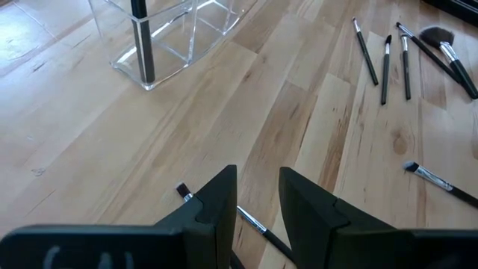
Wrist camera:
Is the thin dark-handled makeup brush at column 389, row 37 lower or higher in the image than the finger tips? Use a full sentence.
In the image, the thin dark-handled makeup brush at column 389, row 37 appears higher than the finger tips.
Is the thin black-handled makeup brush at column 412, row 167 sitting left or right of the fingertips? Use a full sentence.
In this image, the thin black-handled makeup brush at column 412, row 167 sits on the gripper's right.
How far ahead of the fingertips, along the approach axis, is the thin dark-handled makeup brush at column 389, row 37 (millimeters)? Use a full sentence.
The approach depth from the fingertips to the thin dark-handled makeup brush at column 389, row 37 is about 322 mm.
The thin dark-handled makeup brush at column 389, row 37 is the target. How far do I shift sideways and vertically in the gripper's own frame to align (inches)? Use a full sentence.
In gripper coordinates, pointing the fingers straight at the thin dark-handled makeup brush at column 389, row 37 calls for a shift of 9.0 in right and 2.9 in up.
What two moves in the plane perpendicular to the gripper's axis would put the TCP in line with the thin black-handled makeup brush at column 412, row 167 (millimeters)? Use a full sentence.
To line the gripper up with the thin black-handled makeup brush at column 412, row 167 in its own frame, it should move 177 mm right and 65 mm down.
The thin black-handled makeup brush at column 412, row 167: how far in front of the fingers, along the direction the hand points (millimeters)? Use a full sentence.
The remaining forward travel before the fingers are even with the thin black-handled makeup brush at column 412, row 167 is 139 mm.
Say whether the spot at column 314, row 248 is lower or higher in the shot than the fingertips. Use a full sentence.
In the shot, the spot at column 314, row 248 appears lower than the fingertips.
